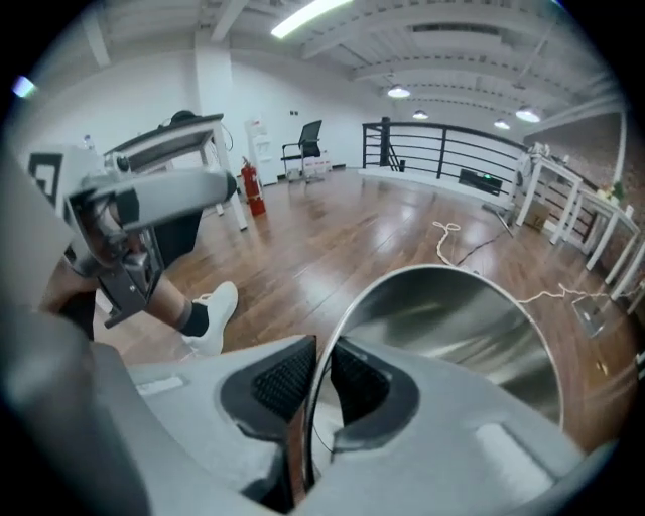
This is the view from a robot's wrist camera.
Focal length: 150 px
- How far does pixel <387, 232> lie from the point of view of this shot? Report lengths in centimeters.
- Approx. 82 cm
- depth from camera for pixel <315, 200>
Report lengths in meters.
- Approx. 1.41 m
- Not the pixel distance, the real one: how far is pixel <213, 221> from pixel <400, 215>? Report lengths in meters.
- Approx. 1.66 m
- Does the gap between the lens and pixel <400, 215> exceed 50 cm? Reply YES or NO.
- YES
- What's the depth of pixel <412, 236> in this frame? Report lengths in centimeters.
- Approx. 77 cm
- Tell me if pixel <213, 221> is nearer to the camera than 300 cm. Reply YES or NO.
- YES
